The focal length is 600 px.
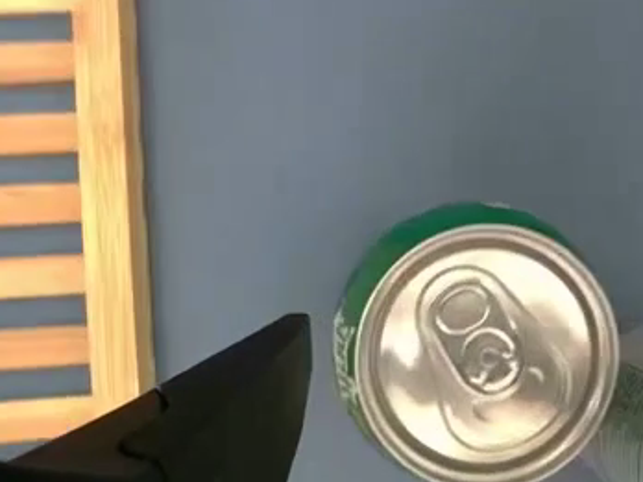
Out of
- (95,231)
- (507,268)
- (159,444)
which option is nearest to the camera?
(159,444)

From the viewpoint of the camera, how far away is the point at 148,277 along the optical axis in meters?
0.25

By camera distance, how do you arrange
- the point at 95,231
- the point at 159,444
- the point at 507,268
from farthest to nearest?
the point at 95,231 → the point at 507,268 → the point at 159,444

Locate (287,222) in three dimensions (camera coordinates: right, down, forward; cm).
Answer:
(-1.2, -0.7, 24.5)

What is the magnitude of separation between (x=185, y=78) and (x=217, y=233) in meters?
0.06

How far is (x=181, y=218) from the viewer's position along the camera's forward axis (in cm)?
24.8

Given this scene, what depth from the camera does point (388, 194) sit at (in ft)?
0.79

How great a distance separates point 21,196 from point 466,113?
0.579 feet

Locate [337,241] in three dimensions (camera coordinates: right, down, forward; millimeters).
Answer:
(7, 0, 243)

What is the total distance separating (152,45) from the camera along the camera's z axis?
249 mm

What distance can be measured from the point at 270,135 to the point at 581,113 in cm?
12.8

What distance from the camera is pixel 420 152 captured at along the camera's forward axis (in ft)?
0.79

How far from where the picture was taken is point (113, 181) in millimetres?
232

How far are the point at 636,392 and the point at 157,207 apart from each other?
0.607ft

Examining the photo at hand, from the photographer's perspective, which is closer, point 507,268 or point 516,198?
point 507,268

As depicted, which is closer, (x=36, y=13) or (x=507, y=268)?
(x=507, y=268)

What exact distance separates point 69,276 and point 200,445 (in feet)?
0.65

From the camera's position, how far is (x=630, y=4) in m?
0.23

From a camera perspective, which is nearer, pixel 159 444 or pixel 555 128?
pixel 159 444

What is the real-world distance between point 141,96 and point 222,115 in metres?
0.03

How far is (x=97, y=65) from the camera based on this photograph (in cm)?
23.4

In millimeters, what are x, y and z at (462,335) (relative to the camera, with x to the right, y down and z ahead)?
(29, 20, 122)

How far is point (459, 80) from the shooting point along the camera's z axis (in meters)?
0.24
